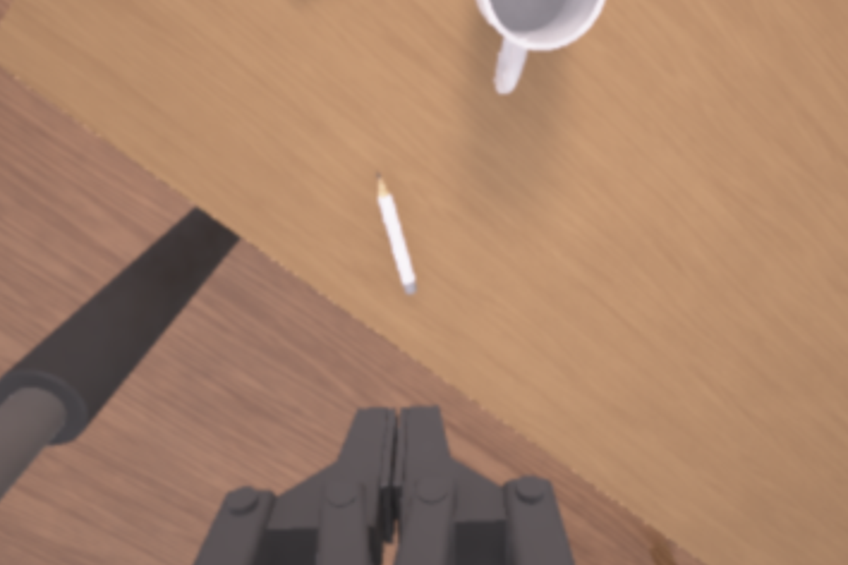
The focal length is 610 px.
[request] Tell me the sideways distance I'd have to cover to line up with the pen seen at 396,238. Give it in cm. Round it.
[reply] Looks like 3cm left.
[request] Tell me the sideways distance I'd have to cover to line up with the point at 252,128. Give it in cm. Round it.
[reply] Looks like 14cm left.
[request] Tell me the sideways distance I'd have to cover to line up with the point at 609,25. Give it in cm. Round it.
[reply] Looks like 14cm right.
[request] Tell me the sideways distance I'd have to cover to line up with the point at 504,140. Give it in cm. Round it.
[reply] Looks like 6cm right.
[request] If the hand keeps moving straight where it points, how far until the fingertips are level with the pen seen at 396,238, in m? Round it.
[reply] Around 0.40m to go.
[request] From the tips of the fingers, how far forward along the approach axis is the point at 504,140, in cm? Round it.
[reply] I'd say 40cm.
